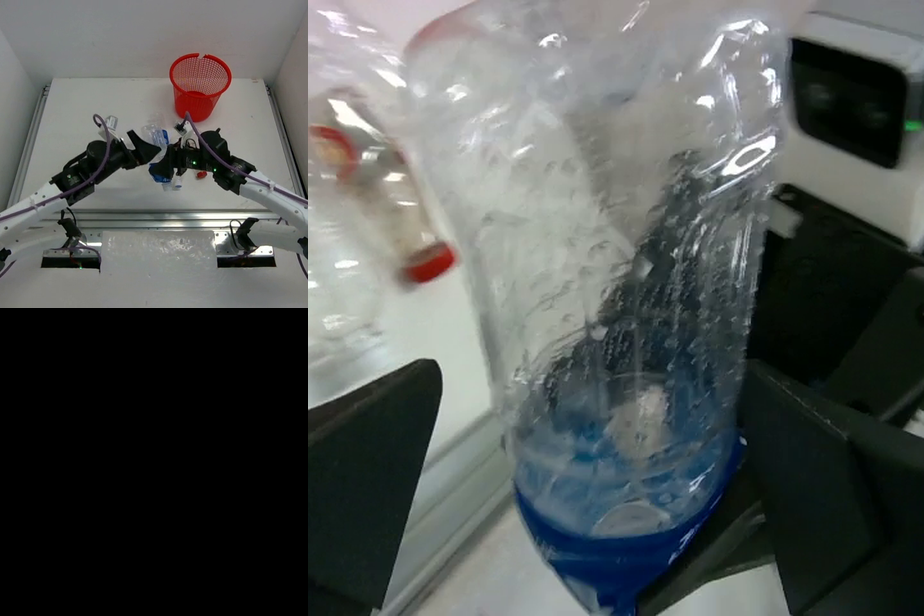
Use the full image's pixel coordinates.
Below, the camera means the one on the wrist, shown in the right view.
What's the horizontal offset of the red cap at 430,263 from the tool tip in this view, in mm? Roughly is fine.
131 to the left
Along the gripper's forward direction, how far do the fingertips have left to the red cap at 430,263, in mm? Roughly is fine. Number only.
195
